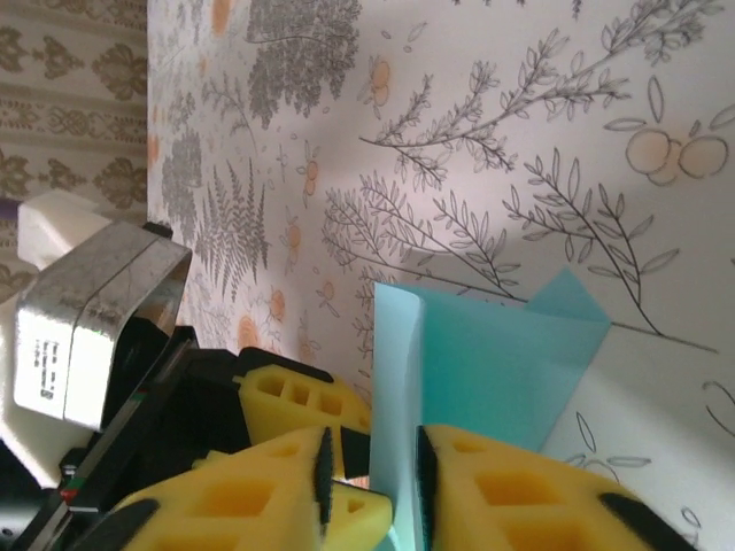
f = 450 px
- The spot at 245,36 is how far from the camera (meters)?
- 0.279 meters.
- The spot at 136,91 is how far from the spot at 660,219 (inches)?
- 25.8 inches.
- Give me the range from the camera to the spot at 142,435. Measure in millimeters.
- 137 millimeters.
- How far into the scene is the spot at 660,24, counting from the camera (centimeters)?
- 9.3 centimeters.
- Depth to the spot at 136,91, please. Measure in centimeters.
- 58.5 centimeters.
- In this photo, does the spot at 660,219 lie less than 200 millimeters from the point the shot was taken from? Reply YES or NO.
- YES.
